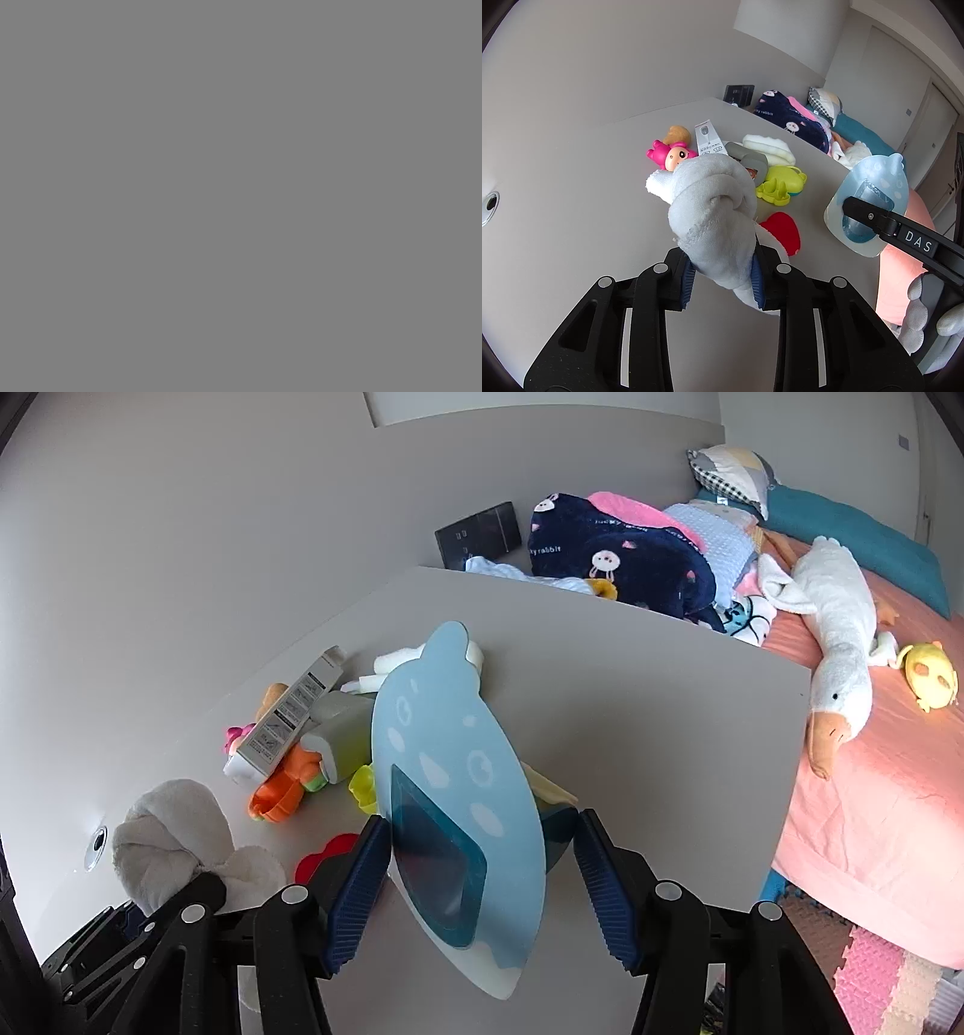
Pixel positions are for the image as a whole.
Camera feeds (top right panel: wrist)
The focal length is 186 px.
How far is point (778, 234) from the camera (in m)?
0.16
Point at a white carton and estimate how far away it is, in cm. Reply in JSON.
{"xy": [707, 142], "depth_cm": 19.8}
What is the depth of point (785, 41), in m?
0.58
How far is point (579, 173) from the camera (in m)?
0.18
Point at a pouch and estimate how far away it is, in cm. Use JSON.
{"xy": [880, 181], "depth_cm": 13.1}
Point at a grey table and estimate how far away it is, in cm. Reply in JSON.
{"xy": [572, 211], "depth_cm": 14.6}
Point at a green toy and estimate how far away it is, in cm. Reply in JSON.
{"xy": [780, 183], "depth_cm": 21.1}
